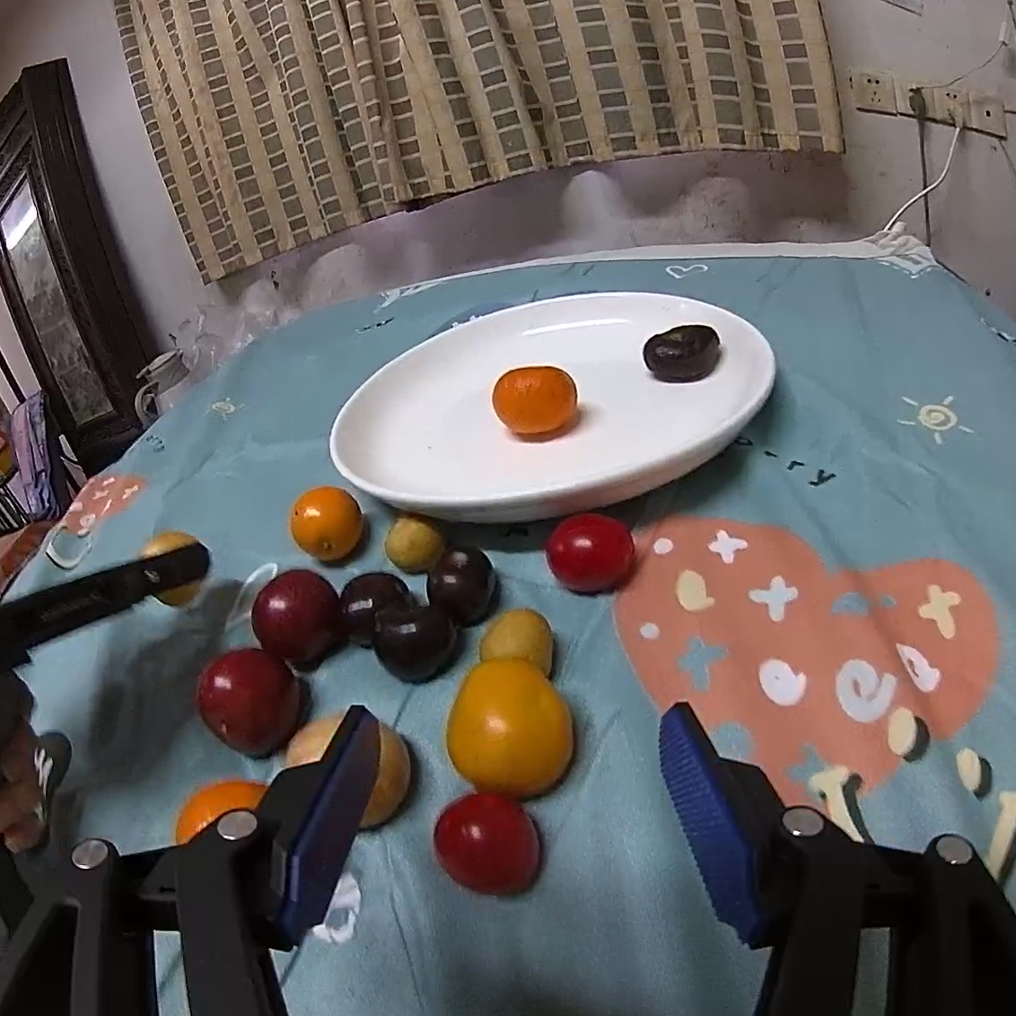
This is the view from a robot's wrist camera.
Query: Suppose one were moved onto the camera's line of sight to the other, both keeping their distances. Which of the yellow fruit seen at (508, 731) or the orange seen at (532, 399) would be blocked?
Result: the orange
Query: Compared with the orange seen at (532, 399), does the red tomato seen at (487, 841) need the focus ring turned more toward infinity?
Result: no
